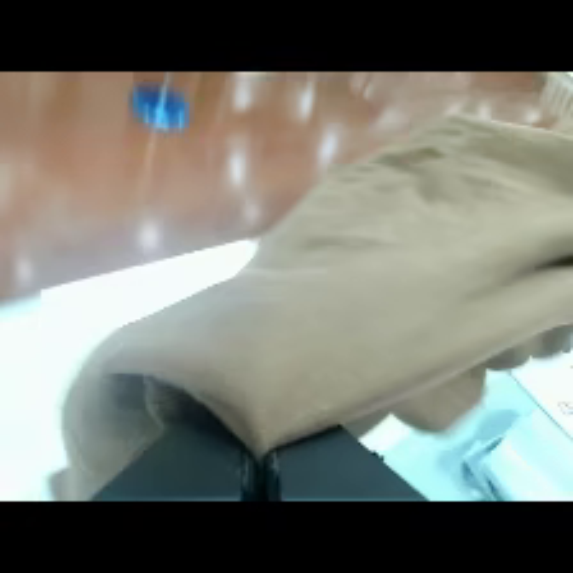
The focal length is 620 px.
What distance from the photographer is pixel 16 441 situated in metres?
0.64

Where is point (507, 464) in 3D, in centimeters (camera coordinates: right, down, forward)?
(31.4, 22.0, 80.2)

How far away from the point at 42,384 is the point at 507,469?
1.927 feet

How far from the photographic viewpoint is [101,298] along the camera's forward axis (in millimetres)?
803

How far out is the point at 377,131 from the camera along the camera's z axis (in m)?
1.06

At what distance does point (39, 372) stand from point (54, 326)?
2.90 inches

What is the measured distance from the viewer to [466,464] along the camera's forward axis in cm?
78.6

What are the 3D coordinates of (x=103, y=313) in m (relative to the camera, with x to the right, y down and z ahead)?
(-0.210, 0.022, 0.789)

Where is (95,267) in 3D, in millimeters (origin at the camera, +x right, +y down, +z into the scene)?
(-231, -39, 830)

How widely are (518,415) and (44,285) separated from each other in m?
0.67

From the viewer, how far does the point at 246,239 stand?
3.184 feet

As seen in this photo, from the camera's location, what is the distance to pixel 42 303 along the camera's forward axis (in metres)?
0.77

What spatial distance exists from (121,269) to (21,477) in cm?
31.6

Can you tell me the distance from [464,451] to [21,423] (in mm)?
542

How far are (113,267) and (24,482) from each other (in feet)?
1.04

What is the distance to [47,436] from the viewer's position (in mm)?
656

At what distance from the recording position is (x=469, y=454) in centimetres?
79.5

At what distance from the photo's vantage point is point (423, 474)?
0.76m
